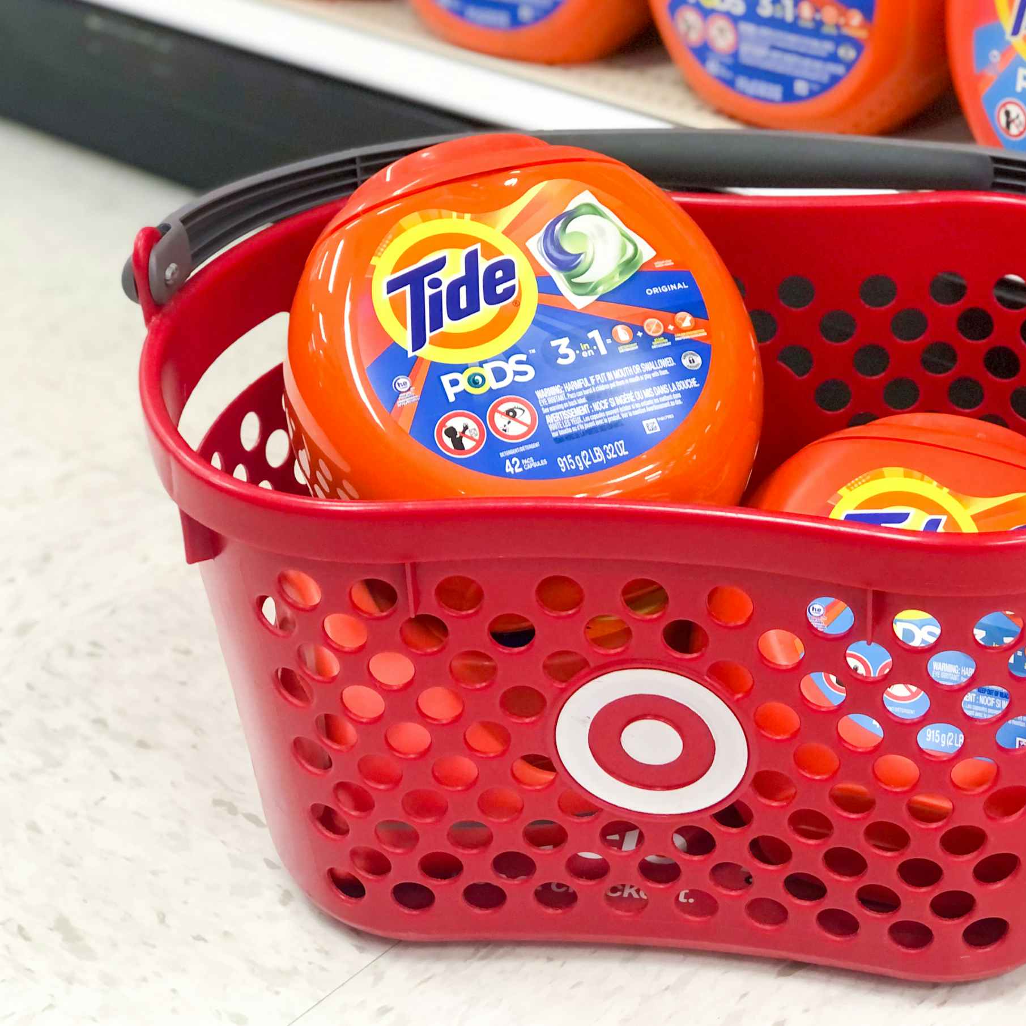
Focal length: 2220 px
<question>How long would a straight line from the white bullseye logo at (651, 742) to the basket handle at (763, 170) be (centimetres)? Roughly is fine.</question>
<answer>roughly 30cm</answer>
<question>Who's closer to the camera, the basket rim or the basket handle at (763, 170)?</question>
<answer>the basket rim</answer>
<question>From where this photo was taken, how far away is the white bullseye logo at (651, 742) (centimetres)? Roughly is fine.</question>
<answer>roughly 89cm</answer>
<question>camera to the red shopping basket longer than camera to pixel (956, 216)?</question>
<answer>nope</answer>
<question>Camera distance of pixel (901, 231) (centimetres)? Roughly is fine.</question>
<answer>roughly 107cm</answer>
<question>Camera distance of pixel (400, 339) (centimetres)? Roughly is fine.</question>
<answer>roughly 96cm</answer>
